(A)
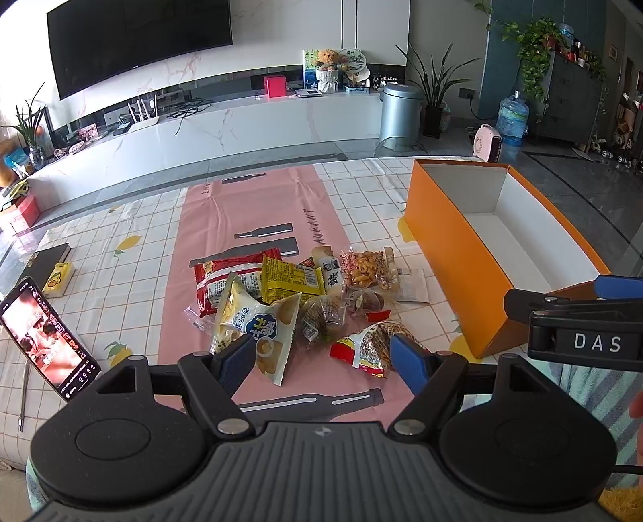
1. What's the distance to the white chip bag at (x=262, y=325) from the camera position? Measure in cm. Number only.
30.4
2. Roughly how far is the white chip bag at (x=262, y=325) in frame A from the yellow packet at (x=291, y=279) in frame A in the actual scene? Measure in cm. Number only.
8.4
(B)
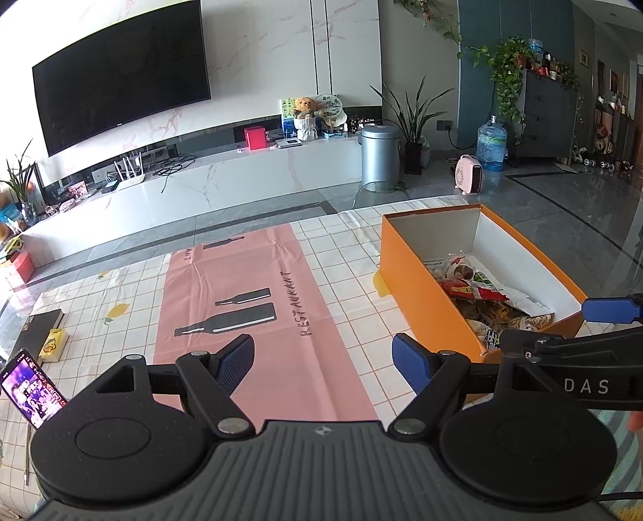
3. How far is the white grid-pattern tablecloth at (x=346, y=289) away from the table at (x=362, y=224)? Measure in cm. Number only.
22.4
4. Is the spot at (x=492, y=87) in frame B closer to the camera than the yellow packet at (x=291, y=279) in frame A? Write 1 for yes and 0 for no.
0
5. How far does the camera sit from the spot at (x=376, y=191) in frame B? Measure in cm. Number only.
184.2
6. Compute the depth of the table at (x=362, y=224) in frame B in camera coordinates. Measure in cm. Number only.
68.7
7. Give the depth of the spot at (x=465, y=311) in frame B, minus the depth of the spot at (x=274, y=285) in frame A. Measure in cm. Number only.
7.4
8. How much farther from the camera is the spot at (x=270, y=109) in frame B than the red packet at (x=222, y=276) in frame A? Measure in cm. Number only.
138.7
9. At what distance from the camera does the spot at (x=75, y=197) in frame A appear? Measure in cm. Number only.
147.1
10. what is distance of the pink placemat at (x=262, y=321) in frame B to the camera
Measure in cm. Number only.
46.7
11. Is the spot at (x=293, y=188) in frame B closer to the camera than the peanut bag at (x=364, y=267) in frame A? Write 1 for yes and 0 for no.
0
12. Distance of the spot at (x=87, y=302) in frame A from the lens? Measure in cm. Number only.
38.8
